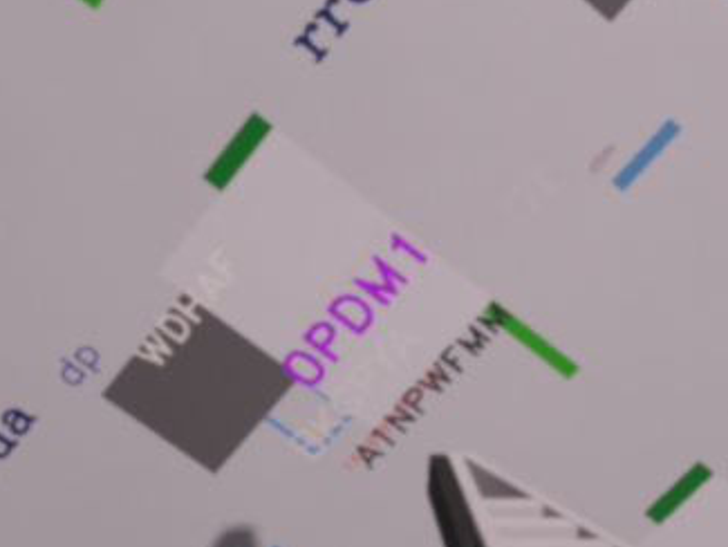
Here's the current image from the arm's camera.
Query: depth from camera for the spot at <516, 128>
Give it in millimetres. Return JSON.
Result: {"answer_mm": 183}
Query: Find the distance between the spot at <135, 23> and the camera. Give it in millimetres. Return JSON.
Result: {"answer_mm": 171}
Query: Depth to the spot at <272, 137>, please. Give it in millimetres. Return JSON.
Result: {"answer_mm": 179}
